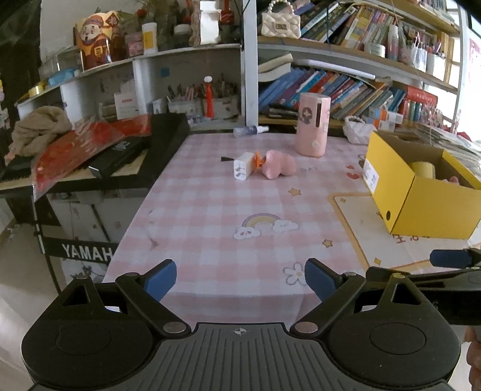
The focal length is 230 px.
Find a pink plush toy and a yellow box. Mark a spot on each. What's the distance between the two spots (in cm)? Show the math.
Pink plush toy: at (278, 163), depth ≈ 46.5 cm
Yellow box: at (415, 205), depth ≈ 28.8 cm
Difference across the image ≈ 22.5 cm
Depth difference = 46.5 − 28.8 = 17.7 cm
Total distance = √(difference across the image² + depth difference²) = √(22.5² + 17.7²) = 28.6 cm
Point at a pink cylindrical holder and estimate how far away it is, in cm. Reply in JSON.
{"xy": [314, 106], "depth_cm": 49.5}
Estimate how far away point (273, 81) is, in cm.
71.8
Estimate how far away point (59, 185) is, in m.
0.505
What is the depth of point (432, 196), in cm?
26.9
